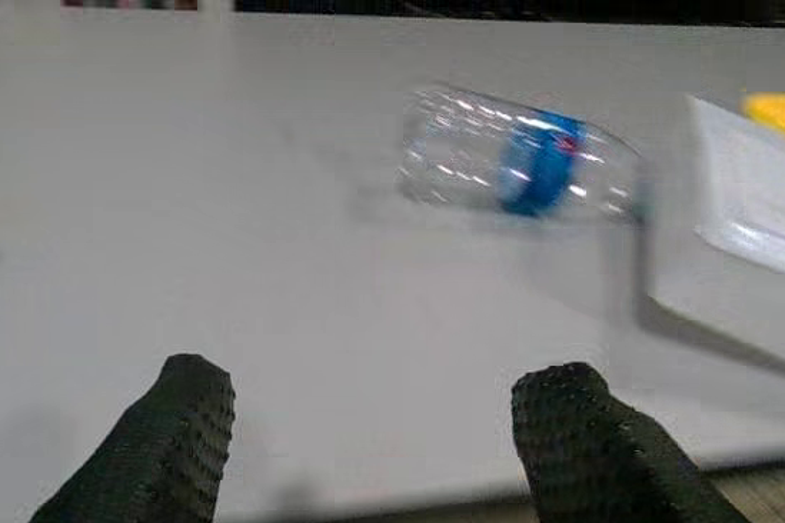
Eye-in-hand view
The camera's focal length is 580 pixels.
In this image, the depth of the plastic bottle at (x=479, y=150) is roughly 298 mm.
The span of the plastic bottle at (x=479, y=150) along its longest direction is 129 mm.
Edge to edge, the plastic bottle at (x=479, y=150) spans 54 mm.
Based on the photo, the length of the blue label at (x=539, y=153) is estimated at 52 mm.
